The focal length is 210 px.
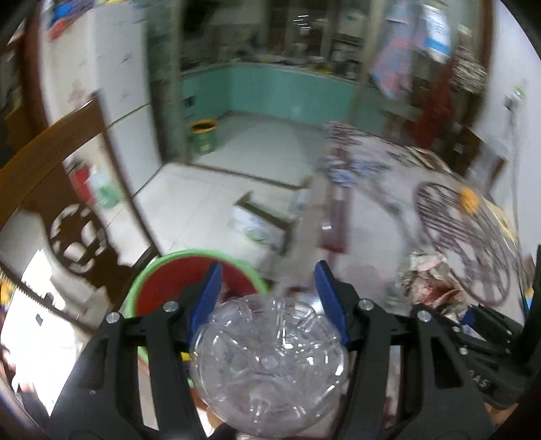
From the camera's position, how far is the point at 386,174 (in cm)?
49.1

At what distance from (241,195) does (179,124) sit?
30.94 inches

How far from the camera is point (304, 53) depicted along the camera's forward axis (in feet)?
7.497

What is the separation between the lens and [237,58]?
224.4 cm

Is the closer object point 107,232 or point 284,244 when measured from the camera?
point 107,232

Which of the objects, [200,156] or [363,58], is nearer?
[363,58]

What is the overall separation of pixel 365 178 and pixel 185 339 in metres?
0.493

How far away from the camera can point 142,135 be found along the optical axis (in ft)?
4.256

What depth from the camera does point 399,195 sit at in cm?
43.3

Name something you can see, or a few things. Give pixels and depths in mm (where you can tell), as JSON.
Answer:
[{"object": "clear plastic bottle", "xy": [269, 359]}, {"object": "carved wooden chair", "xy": [51, 189]}, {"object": "small green bin", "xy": [203, 135], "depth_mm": 1742}, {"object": "cardboard box", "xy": [260, 223], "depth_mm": 1113}]

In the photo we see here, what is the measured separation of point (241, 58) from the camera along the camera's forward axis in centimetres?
227.5

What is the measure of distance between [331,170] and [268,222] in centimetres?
65.6

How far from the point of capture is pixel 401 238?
0.337 m

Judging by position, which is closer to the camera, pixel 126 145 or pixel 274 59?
pixel 126 145

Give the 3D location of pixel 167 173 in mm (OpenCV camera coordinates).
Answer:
(-878, -336, 1622)

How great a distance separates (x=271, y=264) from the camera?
1128 mm

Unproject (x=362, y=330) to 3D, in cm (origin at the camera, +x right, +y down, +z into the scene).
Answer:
(3.6, 4.5, 6.5)

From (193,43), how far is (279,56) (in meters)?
1.224
